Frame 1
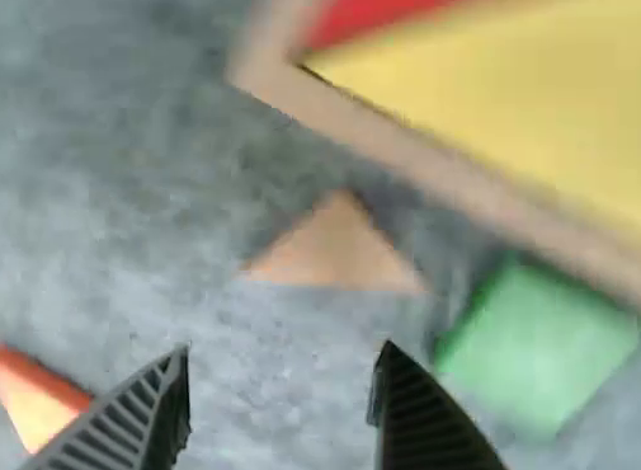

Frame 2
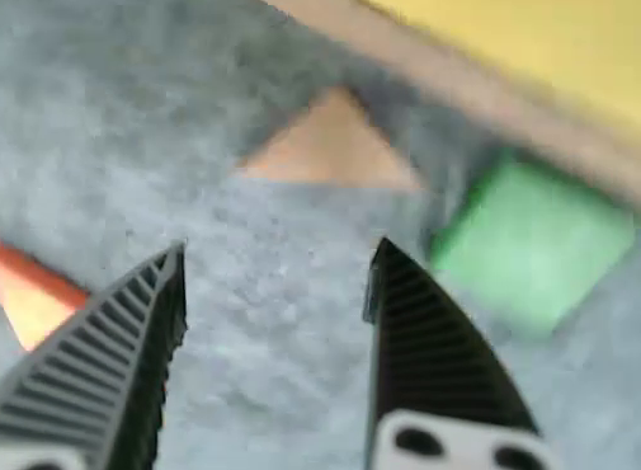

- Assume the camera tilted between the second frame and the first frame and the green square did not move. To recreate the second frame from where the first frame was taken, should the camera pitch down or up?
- Down.
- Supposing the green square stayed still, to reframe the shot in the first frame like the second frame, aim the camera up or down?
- Down.
